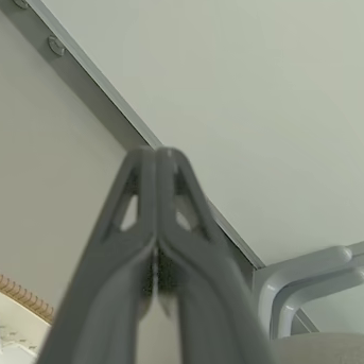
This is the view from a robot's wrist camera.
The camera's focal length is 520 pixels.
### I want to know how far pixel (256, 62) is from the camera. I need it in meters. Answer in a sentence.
The camera is separated from pixel (256, 62) by 0.787 m.

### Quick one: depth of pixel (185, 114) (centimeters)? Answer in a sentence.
From the viewpoint of this photo, pixel (185, 114) is 86.3 cm away.

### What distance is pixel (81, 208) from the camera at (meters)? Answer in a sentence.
The camera sees pixel (81, 208) at a depth of 0.798 m.

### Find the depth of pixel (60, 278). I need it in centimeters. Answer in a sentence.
From the viewpoint of this photo, pixel (60, 278) is 71.1 cm away.

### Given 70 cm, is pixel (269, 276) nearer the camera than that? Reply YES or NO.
NO

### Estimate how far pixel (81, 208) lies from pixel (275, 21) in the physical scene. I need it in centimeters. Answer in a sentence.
The distance of pixel (275, 21) from pixel (81, 208) is about 39.7 cm.

